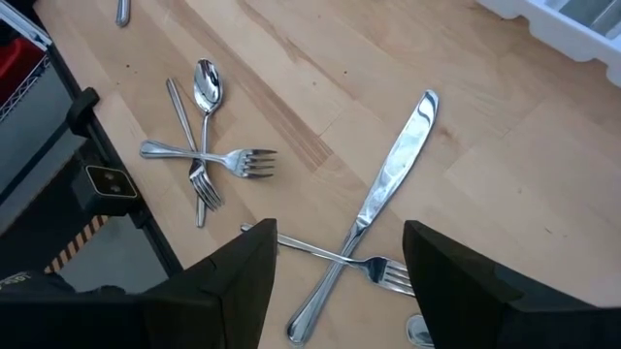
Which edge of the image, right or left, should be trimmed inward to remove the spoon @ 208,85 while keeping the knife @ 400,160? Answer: left
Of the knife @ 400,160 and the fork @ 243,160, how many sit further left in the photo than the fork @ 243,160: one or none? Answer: none
